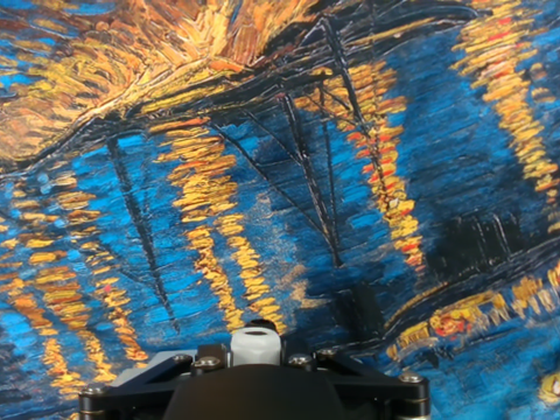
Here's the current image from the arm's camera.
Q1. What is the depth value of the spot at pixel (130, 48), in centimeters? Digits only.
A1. 48.5

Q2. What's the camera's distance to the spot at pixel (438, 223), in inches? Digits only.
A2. 19.3

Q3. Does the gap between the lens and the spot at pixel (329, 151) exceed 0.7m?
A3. no

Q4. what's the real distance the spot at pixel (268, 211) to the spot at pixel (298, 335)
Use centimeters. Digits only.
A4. 12.1

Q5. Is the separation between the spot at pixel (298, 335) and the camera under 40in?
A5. yes

